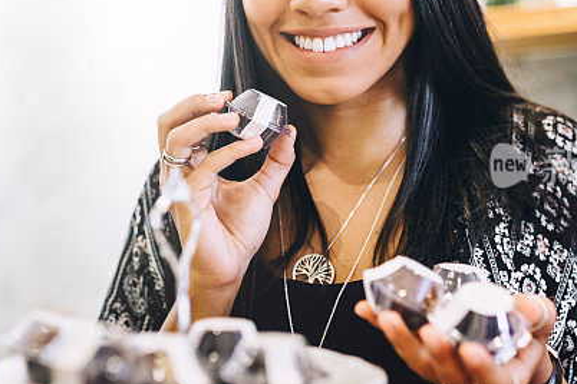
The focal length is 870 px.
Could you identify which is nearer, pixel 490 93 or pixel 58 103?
pixel 490 93

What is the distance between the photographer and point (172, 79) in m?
2.53

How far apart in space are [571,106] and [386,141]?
977mm

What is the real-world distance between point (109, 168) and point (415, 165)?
158cm

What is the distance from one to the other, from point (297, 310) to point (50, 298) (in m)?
1.71

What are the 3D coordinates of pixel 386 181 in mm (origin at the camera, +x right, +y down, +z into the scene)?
(137, -15, 1230)

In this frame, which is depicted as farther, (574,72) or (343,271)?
(574,72)

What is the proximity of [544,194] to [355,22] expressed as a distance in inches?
13.3

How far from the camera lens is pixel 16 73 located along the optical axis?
8.92 feet

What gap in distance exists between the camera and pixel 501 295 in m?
0.60

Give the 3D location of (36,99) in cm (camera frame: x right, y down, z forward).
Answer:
(-80, -29, 271)

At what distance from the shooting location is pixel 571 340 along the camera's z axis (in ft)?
3.62

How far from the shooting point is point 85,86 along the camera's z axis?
2.66 m

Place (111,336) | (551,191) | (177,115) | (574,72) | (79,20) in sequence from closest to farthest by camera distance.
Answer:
1. (111,336)
2. (177,115)
3. (551,191)
4. (574,72)
5. (79,20)

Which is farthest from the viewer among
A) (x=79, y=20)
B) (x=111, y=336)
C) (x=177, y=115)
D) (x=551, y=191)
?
(x=79, y=20)

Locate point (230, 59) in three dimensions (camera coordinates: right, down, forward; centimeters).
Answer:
(-8, -19, 124)

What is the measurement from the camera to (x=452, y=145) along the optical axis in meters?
1.21

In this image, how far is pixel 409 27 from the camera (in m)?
1.10

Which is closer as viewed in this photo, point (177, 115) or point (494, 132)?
point (177, 115)

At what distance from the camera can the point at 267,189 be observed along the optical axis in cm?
95

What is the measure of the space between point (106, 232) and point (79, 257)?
0.12 meters

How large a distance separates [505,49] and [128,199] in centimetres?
120

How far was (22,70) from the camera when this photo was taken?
272cm
